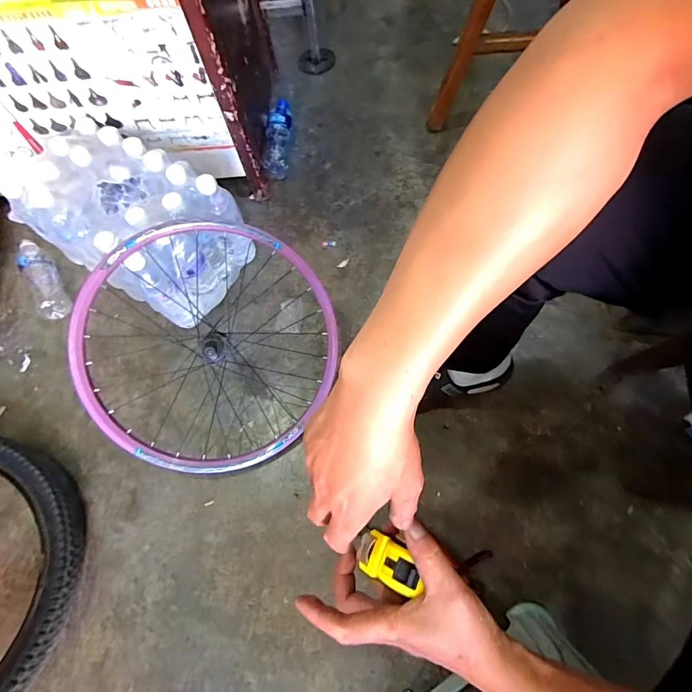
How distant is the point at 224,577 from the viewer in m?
0.64

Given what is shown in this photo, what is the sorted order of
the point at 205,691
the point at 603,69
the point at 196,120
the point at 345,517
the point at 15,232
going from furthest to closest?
1. the point at 15,232
2. the point at 196,120
3. the point at 205,691
4. the point at 345,517
5. the point at 603,69

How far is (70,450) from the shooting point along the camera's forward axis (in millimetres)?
734

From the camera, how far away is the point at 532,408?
27.84 inches

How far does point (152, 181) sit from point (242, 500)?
580 mm

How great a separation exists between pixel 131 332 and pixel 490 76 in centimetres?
105.8

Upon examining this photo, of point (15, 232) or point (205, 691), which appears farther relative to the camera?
point (15, 232)

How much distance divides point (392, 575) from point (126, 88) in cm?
89.0

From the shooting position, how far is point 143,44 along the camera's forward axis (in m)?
0.65

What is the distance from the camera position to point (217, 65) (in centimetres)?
63.2

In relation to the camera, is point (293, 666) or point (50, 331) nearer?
point (293, 666)

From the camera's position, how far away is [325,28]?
1138 mm

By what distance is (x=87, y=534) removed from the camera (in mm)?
675

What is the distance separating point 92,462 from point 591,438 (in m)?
0.88

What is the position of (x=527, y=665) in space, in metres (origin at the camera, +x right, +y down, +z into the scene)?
(0.141, 0.248, 0.310)

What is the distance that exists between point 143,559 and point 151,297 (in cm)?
43.6

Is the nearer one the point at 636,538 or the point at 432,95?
the point at 636,538

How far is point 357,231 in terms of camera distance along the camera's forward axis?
0.87 meters

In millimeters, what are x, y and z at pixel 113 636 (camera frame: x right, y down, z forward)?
(-358, 447, 621)

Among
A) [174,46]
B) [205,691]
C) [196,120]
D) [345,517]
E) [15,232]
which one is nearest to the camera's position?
[345,517]

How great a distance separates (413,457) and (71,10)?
2.725 feet

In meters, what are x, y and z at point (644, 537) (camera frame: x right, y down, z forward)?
(0.468, 0.299, 0.619)

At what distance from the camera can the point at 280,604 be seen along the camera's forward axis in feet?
2.06
